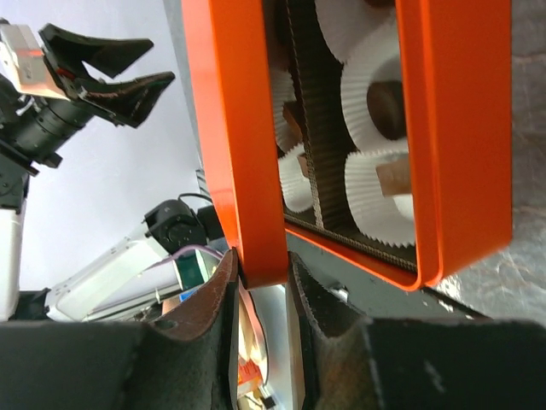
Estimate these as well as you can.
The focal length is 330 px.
In camera coordinates, pixel (84, 132) has a depth of 0.751 meters.
Compared with pixel (530, 155), pixel (95, 236) is farther from the lens by 0.662 meters.
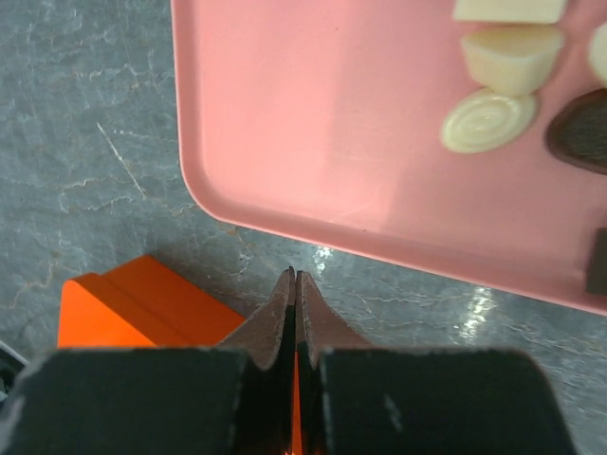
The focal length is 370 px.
In camera coordinates, pixel (325, 148) has a depth of 0.200 meters.
Compared with pixel (318, 316), pixel (149, 325) is farther from the lens by 0.133 meters.
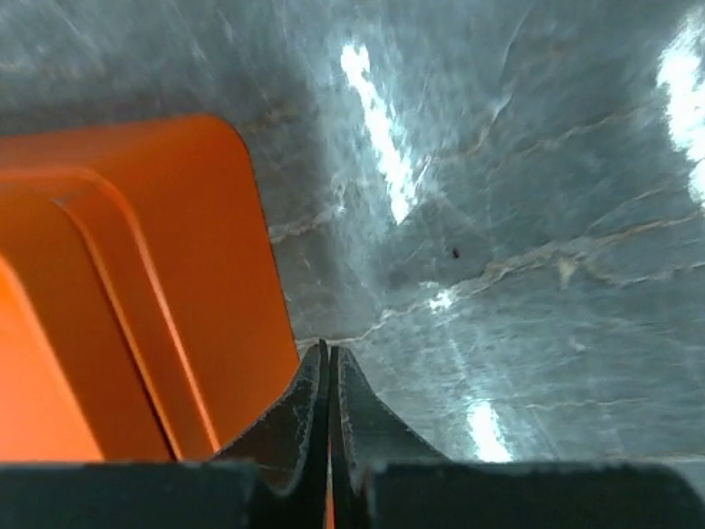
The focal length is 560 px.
In camera coordinates, pixel (401, 240) has a depth of 0.158 meters.
Compared with pixel (27, 321), pixel (393, 314) is farther from the lens by 0.067 meters.
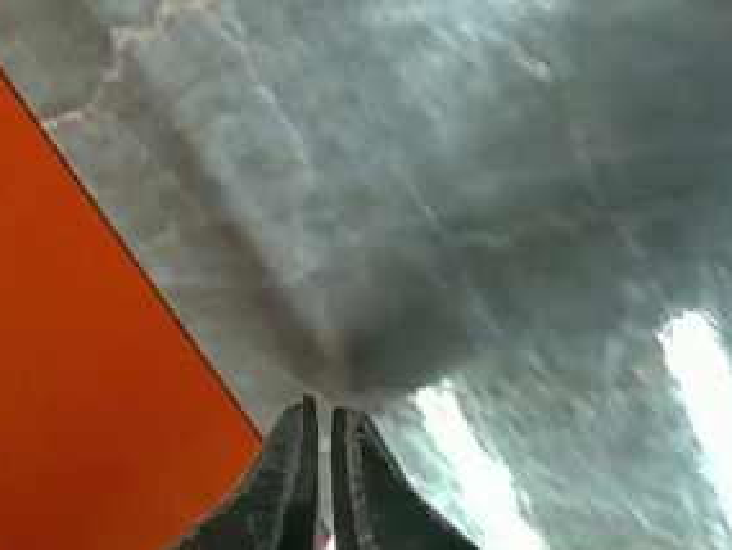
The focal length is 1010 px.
In camera coordinates, pixel (389, 29) has a depth of 0.112 meters.
